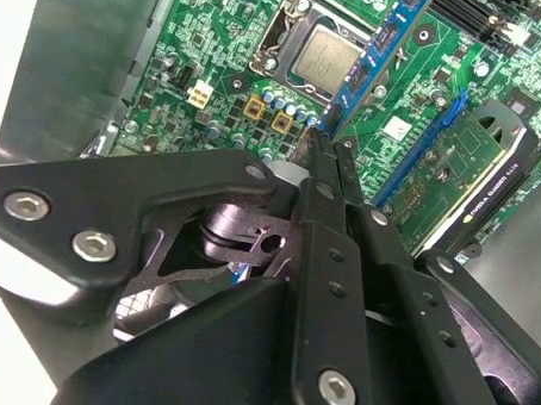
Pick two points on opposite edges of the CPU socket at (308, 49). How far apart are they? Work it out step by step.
Real size ~ 5.0 cm
Edge pixels: (287, 86), (335, 3)
Size in the image = sqrt((335 - 287)**2 + (86 - 3)**2) = 96 px
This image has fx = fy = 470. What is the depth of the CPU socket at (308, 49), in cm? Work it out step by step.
Depth = focal length * real size / size in the image = 470 * 5.0 / 96 = 24.5 cm
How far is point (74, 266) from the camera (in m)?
0.069
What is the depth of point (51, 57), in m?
0.146
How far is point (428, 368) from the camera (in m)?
0.079
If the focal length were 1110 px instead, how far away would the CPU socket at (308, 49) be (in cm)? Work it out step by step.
Depth = focal length * real size / size in the image = 1110 * 5.0 / 96 = 57.8 cm
